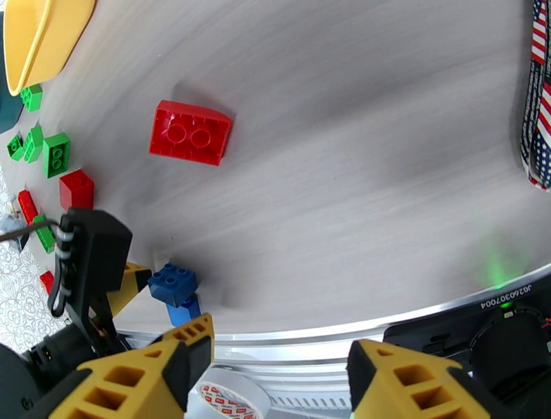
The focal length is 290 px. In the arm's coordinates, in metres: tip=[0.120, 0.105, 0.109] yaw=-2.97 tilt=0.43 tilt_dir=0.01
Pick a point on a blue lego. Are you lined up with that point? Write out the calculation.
Blue lego: at (173, 285)
Spot straight below the gripper: (344, 230)
Error right in the image ≈ -0.126 m
Error up in the image ≈ -0.062 m
Image right, in the arm's axes = (cos(yaw), sin(yaw)) = (cos(-2.97), sin(-2.97)) = (-0.985, -0.171)
Image up, in the arm's axes = (-sin(yaw), cos(yaw)) = (0.171, -0.985)
Move = error right × image right + error up × image up = -0.126 × (-0.985, -0.171) + (-0.062) × (0.171, -0.985) = (0.114, 0.083) m
Goal = tip + move = (0.120, 0.105) + (0.114, 0.083) = (0.234, 0.188) m
Length of the move = √(0.114² + 0.083²) = 0.141 m
Lined up (within 0.02 m)? 0.141 ≥ 0.02, so no
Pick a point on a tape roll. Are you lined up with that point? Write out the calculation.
Tape roll: at (245, 395)
Spot straight below the gripper: (344, 230)
Error right in the image ≈ -0.071 m
Error up in the image ≈ -0.202 m
Image right, in the arm's axes = (cos(yaw), sin(yaw)) = (cos(-2.97), sin(-2.97)) = (-0.985, -0.171)
Image up, in the arm's axes = (-sin(yaw), cos(yaw)) = (0.171, -0.985)
Move = error right × image right + error up × image up = -0.071 × (-0.985, -0.171) + (-0.202) × (0.171, -0.985) = (0.035, 0.211) m
Goal = tip + move = (0.120, 0.105) + (0.035, 0.211) = (0.155, 0.316) m
Length of the move = √(0.035² + 0.211²) = 0.214 m
Lined up (within 0.02 m)? 0.214 ≥ 0.02, so no
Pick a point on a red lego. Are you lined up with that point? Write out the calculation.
Red lego: at (192, 133)
Spot straight below the gripper: (344, 230)
Error right in the image ≈ -0.093 m
Error up in the image ≈ 0.058 m
Image right, in the arm's axes = (cos(yaw), sin(yaw)) = (cos(-2.97), sin(-2.97)) = (-0.985, -0.171)
Image up, in the arm's axes = (-sin(yaw), cos(yaw)) = (0.171, -0.985)
Move = error right × image right + error up × image up = -0.093 × (-0.985, -0.171) + 0.058 × (0.171, -0.985) = (0.102, -0.041) m
Goal = tip + move = (0.120, 0.105) + (0.102, -0.041) = (0.222, 0.064) m
Length of the move = √(0.102² + (-0.041)²) = 0.110 m
Lined up (within 0.02 m)? 0.110 ≥ 0.02, so no
